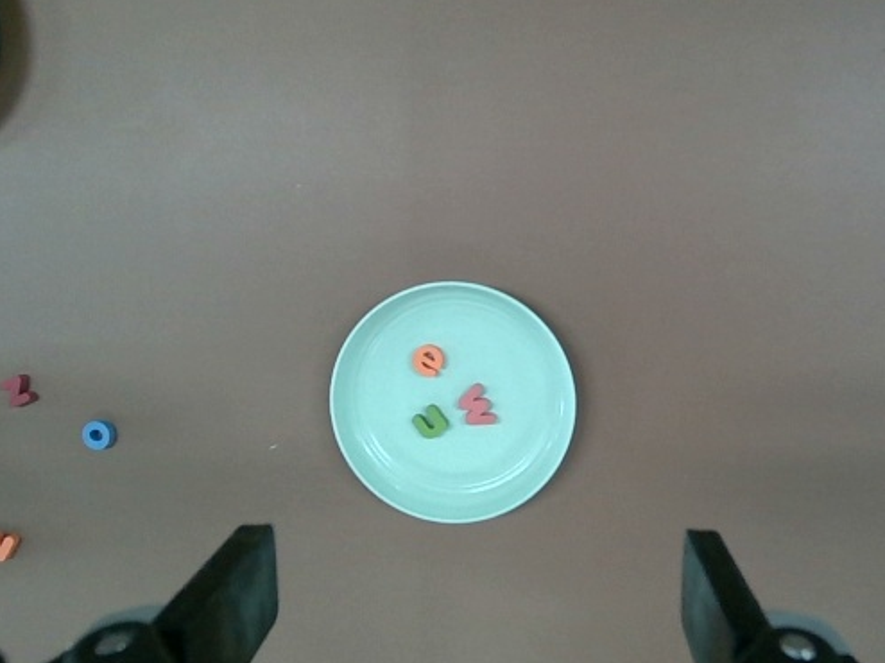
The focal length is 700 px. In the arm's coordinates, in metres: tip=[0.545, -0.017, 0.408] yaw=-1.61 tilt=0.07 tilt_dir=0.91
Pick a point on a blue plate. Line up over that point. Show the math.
Blue plate: pixel (473, 473)
Spot straight below the gripper: (542, 332)
Offset right in the image ~ -0.059 m
Offset up in the image ~ -0.123 m
Image right, in the arm's axes = (cos(yaw), sin(yaw)) = (cos(-1.61), sin(-1.61)) = (-0.039, -0.999)
Image up, in the arm's axes = (-sin(yaw), cos(yaw)) = (0.999, -0.039)
Move = offset right * image right + offset up * image up = -0.059 * (-0.039, -0.999) + (-0.123) * (0.999, -0.039) = (-0.121, 0.064) m
Goal = tip + move = (0.545, -0.017) + (-0.121, 0.064) = (0.424, 0.047) m
Length of the move = sqrt((-0.121)**2 + 0.064**2) = 0.137 m
Lined up to begin with (within 0.02 m)? 0.137 >= 0.02, so no
